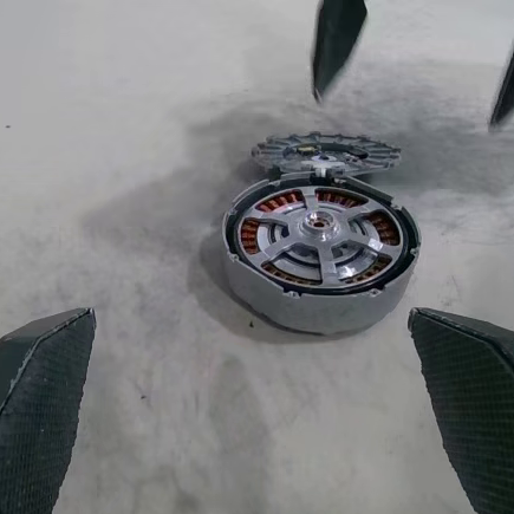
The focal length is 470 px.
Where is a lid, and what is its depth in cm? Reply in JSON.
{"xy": [327, 153], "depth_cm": 28.7}
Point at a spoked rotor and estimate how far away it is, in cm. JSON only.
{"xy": [317, 231], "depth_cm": 21.4}
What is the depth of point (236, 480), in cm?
16.4
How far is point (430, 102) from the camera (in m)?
0.353
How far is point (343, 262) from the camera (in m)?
0.205
